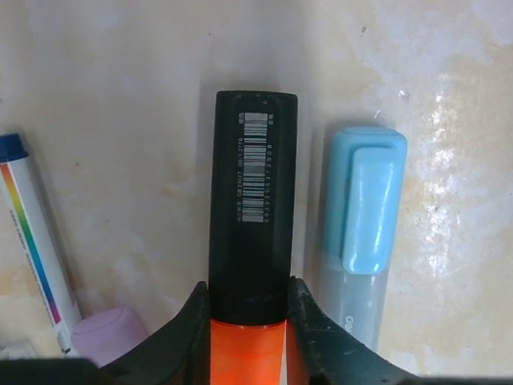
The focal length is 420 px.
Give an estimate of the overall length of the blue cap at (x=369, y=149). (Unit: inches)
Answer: My estimate is 1.8 in.
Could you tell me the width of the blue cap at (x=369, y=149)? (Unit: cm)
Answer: 2.2 cm wide.
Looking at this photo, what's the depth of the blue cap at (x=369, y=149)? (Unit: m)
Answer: Close to 0.125 m.
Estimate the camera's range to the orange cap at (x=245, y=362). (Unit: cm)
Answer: About 14.5 cm.
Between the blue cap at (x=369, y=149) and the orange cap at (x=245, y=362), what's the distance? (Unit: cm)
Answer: Somewhere around 8.1 cm.
